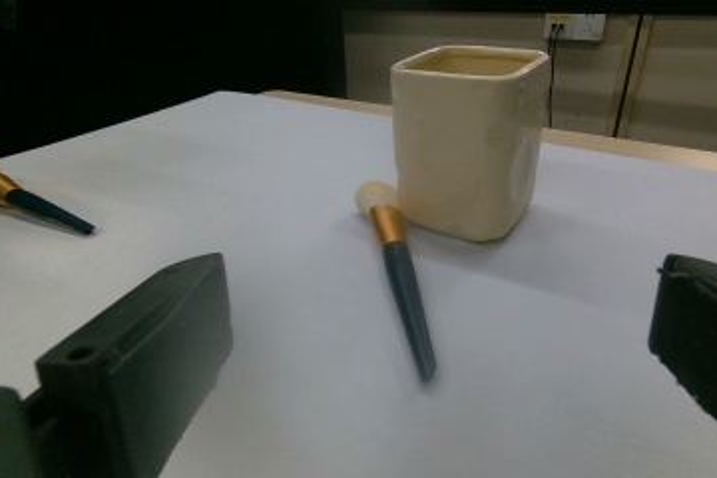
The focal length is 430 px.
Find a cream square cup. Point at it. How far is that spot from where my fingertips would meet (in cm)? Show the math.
Where the fingertips would meet: at (433, 263), depth ≈ 11.2 cm
Cream square cup: at (471, 140), depth ≈ 24.6 cm
Forward = object depth - fingertip depth = 24.6 - 11.2 = 13.4 cm
Right of the fingertips ≈ 3.2 cm
Down from the fingertips ≈ -6.2 cm
Straight-line distance = √(forward² + right² + down²) = √(13.4² + 3.2² + (-6.2)²) = 15.1 cm
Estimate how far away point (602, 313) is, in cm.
22.8
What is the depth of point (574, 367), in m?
0.201
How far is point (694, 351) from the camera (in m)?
0.073
